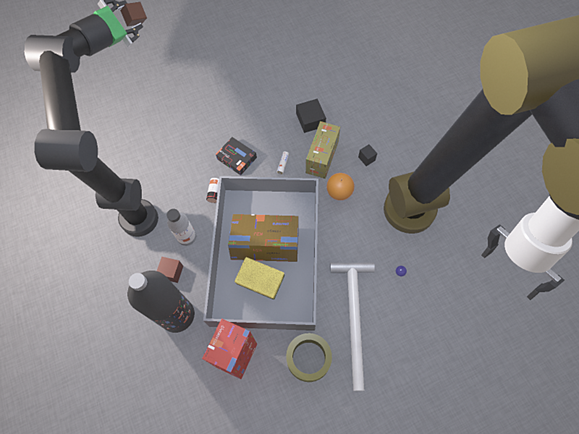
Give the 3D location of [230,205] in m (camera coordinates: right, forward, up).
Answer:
(-0.161, 1.276, 0.033)

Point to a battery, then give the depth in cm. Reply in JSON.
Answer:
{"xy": [282, 163], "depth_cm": 130.7}

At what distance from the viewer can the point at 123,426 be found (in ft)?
3.485

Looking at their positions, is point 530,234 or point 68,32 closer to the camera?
point 530,234

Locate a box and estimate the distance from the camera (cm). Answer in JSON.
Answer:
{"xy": [230, 349], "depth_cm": 95.0}

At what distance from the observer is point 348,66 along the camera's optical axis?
1461 millimetres

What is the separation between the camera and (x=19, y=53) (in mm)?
1512

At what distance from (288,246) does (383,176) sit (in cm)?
36.7

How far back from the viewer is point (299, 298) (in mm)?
1168

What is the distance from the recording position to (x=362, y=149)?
4.244ft

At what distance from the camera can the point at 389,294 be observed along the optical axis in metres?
1.170

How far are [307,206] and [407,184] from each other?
0.284 metres

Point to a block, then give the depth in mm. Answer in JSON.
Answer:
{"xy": [133, 14], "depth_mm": 1118}

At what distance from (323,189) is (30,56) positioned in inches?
29.85

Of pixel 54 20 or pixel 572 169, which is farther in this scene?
pixel 54 20

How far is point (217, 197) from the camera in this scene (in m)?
1.205

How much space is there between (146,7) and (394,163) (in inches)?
39.20

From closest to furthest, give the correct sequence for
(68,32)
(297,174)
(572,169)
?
1. (572,169)
2. (68,32)
3. (297,174)

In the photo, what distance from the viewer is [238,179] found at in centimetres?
123.3

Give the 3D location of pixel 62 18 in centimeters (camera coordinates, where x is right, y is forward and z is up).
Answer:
(-76.3, 157.0, 66.8)
